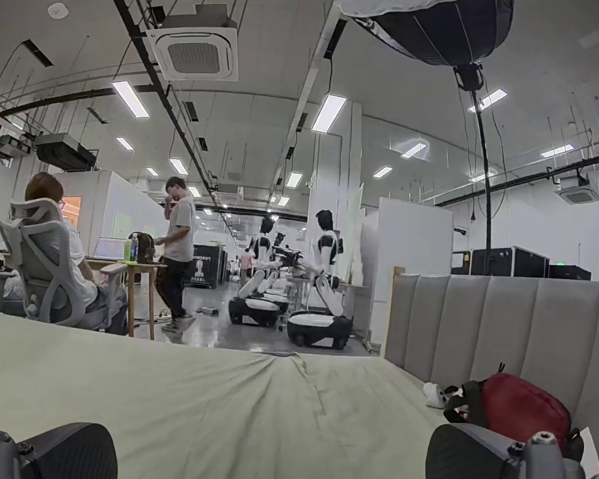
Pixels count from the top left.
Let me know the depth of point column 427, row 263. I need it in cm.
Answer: It's roughly 314.1 centimetres from the lens.
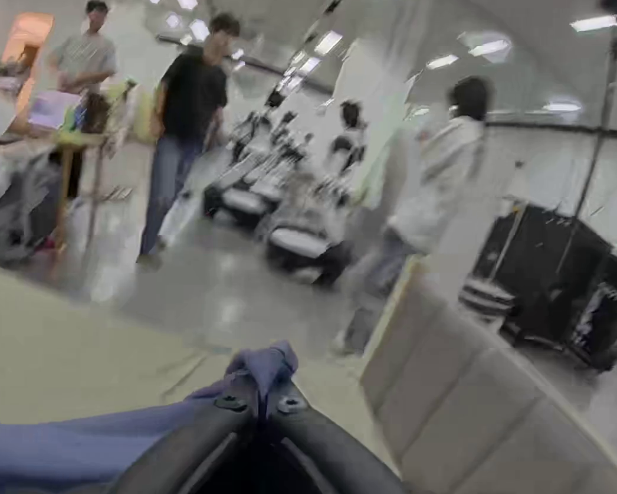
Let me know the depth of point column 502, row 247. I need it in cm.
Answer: It's roughly 373.5 centimetres from the lens.
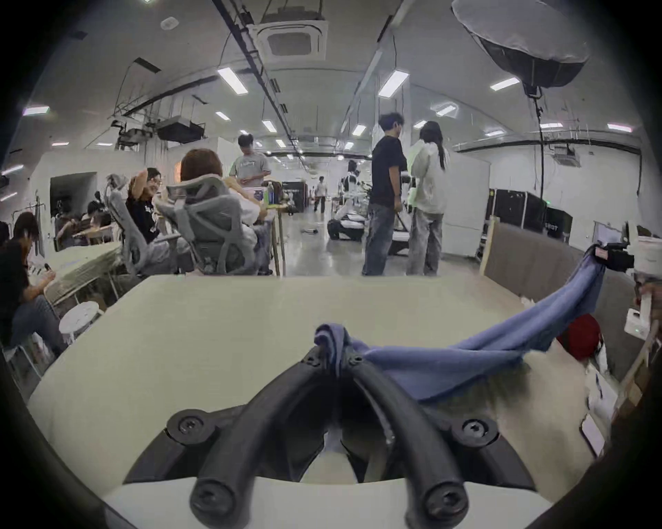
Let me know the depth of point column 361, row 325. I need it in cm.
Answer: It's roughly 58.3 centimetres from the lens.
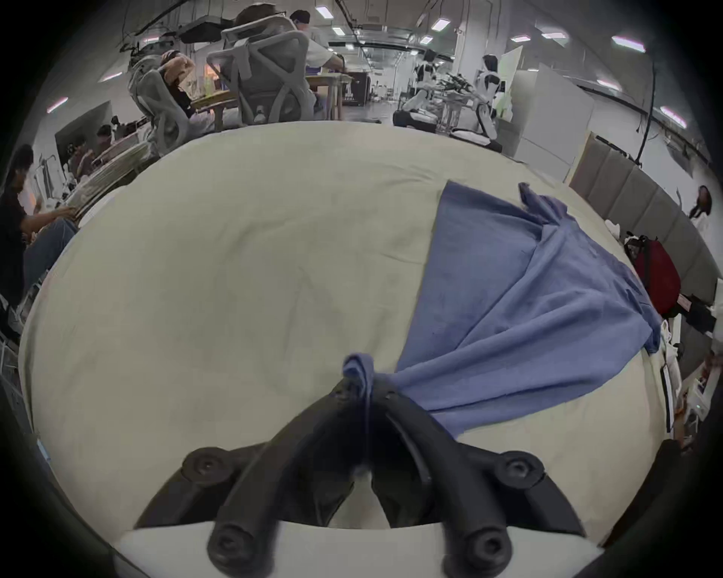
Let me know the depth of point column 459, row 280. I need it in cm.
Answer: It's roughly 17.6 centimetres from the lens.
